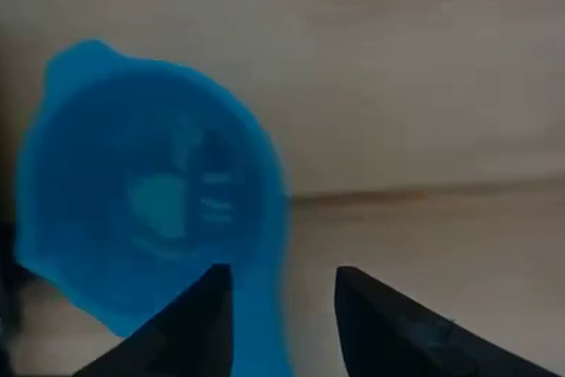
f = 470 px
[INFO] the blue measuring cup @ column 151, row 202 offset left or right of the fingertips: 4.2 centimetres to the left
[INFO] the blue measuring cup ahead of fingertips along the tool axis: 4.6 centimetres
